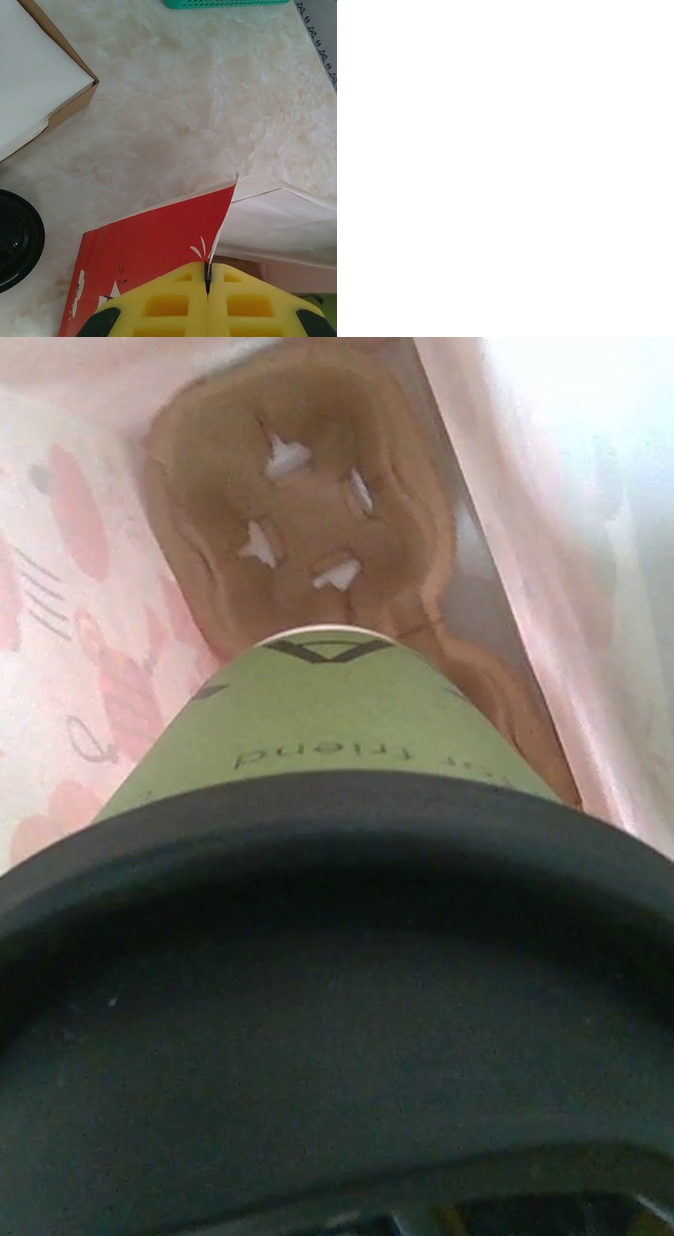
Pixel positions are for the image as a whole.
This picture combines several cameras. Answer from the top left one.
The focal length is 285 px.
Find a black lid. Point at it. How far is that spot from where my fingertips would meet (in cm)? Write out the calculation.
Where the fingertips would meet: at (208, 278), depth ≈ 9.4 cm
Black lid: at (6, 241), depth ≈ 24.8 cm
Ahead = object depth − fingertip depth = 24.8 − 9.4 = 15.4 cm
Right of the fingertips ≈ -17.8 cm
Down from the fingertips ≈ 2.4 cm
Straight-line distance = √(ahead² + right² + down²) = √(15.4² + (-17.8)² + 2.4²) = 23.7 cm
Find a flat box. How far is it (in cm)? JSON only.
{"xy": [24, 80], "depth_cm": 25.7}
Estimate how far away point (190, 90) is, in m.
0.41
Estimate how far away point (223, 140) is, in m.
0.42
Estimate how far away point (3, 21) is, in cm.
25.8
